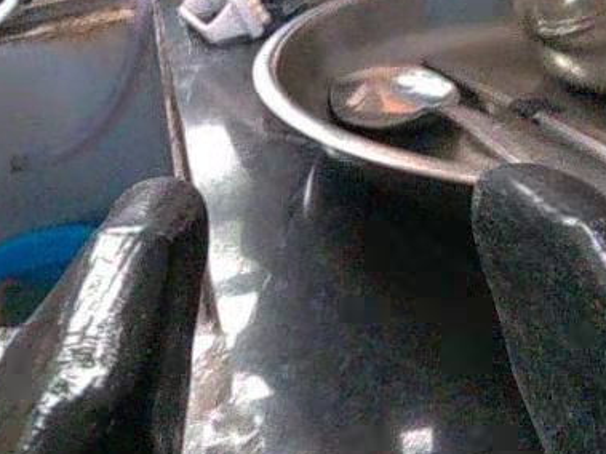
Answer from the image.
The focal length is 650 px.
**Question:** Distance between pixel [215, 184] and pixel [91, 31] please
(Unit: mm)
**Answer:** 320 mm

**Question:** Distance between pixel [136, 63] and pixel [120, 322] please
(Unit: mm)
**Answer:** 452 mm

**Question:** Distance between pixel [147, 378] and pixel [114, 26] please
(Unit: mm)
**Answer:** 454 mm

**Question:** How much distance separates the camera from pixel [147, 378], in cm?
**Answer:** 6.0 cm

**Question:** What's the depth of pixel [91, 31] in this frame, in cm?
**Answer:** 46.2 cm

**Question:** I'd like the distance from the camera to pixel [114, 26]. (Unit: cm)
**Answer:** 46.4 cm

